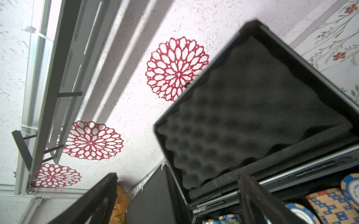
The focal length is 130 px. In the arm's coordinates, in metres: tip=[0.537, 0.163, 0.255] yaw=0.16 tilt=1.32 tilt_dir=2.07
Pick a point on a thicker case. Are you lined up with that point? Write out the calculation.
Thicker case: at (252, 108)
Spot straight below the gripper: (286, 201)
Error right in the picture ≈ 0.027 m (as if seen from straight overhead; perspective puts the point's pixel left of the landing spot)
Error up in the picture ≈ 0.123 m
Picture right, in the arm's axes = (cos(yaw), sin(yaw)) = (cos(0.16), sin(0.16)) = (0.987, 0.159)
Picture up, in the arm's axes = (-sin(yaw), cos(yaw)) = (-0.159, 0.987)
Move = error right × picture right + error up × picture up = 0.027 × (0.987, 0.159) + 0.123 × (-0.159, 0.987) = (0.007, 0.126) m
Goal = tip + move = (0.537, 0.163) + (0.007, 0.126) = (0.544, 0.289) m
Length of the move = √(0.007² + 0.126²) = 0.126 m
Lined up (within 0.02 m)? 0.126 ≥ 0.02, so no
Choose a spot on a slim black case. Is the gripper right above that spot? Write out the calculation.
Slim black case: at (149, 199)
Spot straight below the gripper: (286, 201)
Error right in the picture ≈ -0.362 m
Error up in the picture ≈ 0.024 m
Picture right, in the arm's axes = (cos(yaw), sin(yaw)) = (cos(0.16), sin(0.16)) = (0.987, 0.159)
Picture up, in the arm's axes = (-sin(yaw), cos(yaw)) = (-0.159, 0.987)
Move = error right × picture right + error up × picture up = -0.362 × (0.987, 0.159) + 0.024 × (-0.159, 0.987) = (-0.361, -0.034) m
Goal = tip + move = (0.537, 0.163) + (-0.361, -0.034) = (0.176, 0.129) m
Length of the move = √((-0.361)² + (-0.034)²) = 0.363 m
Lined up (within 0.02 m)? 0.363 ≥ 0.02, so no
